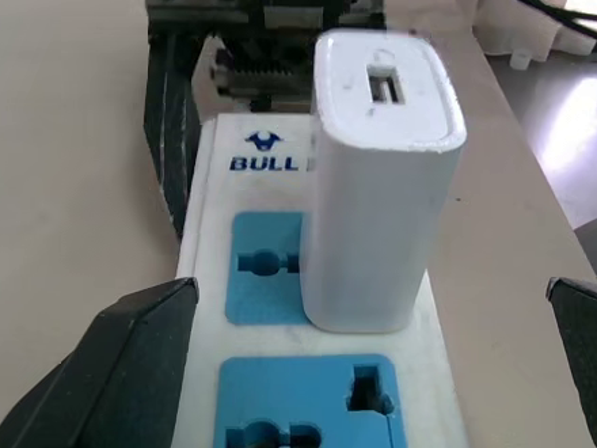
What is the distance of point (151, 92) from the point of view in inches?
7.36

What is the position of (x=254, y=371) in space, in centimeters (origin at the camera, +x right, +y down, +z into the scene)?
(-0.9, 3.1, 11.1)

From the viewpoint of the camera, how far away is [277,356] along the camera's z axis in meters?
0.115

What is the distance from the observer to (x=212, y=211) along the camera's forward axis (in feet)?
0.480

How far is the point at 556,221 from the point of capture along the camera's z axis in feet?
0.627

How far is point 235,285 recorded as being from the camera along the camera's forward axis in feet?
0.421

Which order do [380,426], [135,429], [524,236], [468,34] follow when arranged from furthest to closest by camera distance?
[468,34] > [524,236] > [380,426] > [135,429]

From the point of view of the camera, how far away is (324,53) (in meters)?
0.110

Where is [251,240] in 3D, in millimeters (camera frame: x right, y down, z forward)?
(-12, 4, 136)

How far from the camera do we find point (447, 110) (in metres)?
0.098

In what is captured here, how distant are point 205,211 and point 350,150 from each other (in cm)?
6.6

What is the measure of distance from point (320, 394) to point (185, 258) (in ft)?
0.164

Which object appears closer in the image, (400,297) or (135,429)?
(135,429)

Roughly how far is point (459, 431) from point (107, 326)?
7.3cm

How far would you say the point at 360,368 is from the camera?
11.3 cm

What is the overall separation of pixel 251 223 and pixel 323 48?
0.049m

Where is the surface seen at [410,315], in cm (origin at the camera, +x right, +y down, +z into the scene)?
(2.6, 2.1, 12.0)

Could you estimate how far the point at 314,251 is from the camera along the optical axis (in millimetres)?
109

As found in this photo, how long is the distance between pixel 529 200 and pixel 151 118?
14.0 cm

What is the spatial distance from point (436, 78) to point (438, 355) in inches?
2.33

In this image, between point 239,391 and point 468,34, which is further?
point 468,34

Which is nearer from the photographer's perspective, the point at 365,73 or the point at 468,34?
the point at 365,73

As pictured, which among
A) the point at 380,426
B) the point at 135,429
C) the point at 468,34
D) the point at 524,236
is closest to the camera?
the point at 135,429
